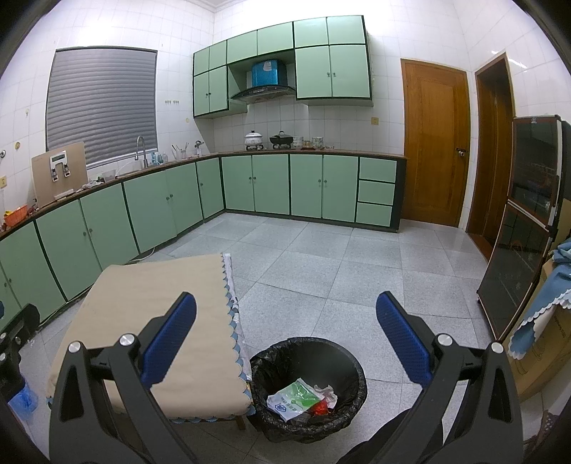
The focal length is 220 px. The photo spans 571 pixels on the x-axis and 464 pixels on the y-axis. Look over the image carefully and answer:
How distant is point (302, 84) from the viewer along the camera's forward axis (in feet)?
6.081

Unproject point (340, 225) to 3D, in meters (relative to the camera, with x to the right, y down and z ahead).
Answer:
(0.561, -0.082, 2.263)

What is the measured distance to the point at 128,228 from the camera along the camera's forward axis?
150.6 centimetres

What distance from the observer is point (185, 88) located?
2.200 metres

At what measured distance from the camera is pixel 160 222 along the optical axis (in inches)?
71.77

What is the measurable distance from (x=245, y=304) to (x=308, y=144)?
1.737 m

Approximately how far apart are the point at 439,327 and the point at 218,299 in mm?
1139

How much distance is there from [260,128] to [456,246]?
2723 mm

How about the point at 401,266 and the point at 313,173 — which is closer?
the point at 401,266

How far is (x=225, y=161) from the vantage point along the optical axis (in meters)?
2.467

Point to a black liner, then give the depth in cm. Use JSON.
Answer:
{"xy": [309, 352], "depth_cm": 64.4}

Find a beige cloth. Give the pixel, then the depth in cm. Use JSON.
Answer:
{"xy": [153, 303], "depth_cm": 51.4}

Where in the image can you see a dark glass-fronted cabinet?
(525,228)

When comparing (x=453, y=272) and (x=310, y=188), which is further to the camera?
(x=310, y=188)

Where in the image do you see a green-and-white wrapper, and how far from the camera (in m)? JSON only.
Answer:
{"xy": [294, 398], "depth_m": 0.557}

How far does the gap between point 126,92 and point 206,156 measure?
1.291 metres

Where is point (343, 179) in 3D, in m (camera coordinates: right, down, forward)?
(0.543, -0.522, 2.030)

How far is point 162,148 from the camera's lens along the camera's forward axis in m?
2.172

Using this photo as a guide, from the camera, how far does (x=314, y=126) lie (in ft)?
7.849

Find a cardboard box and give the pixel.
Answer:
(546, 349)

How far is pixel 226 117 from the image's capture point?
276.5cm

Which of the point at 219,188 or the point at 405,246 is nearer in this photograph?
the point at 405,246
